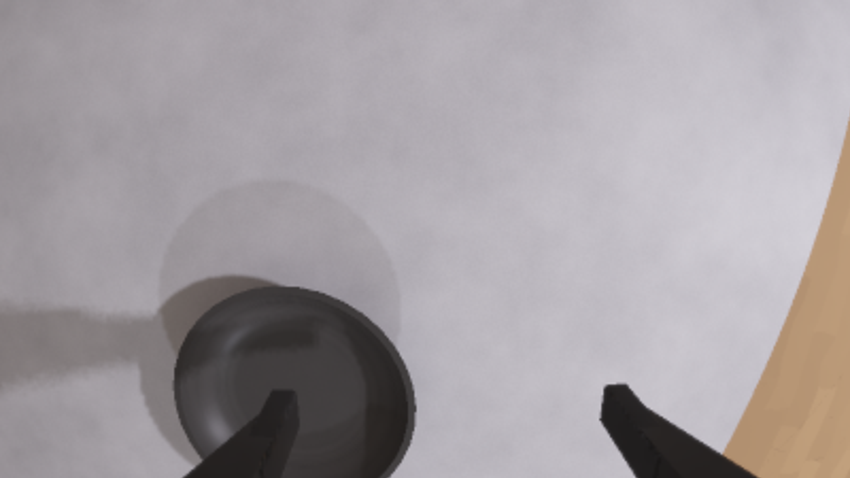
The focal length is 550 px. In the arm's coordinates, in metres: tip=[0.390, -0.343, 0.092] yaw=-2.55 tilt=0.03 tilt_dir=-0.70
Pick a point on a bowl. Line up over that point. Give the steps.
Bowl: pixel (326, 374)
Where the gripper would land: (439, 316)
Error right in the picture ≈ -0.045 m
Error up in the picture ≈ -0.024 m
Picture right, in the arm's axes = (cos(yaw), sin(yaw)) = (cos(-2.55), sin(-2.55)) = (-0.830, -0.558)
Picture up, in the arm's axes = (-sin(yaw), cos(yaw)) = (0.558, -0.830)
Move = error right · picture right + error up · picture up = -0.045 · (-0.830, -0.558) + (-0.024) · (0.558, -0.830) = (0.024, 0.045) m
Goal = tip + move = (0.390, -0.343) + (0.024, 0.045) = (0.414, -0.298) m
Distance to move = √(0.024² + 0.045²) = 0.051 m
Already lined up (within 0.02 m)? 0.051 ≥ 0.02, so no
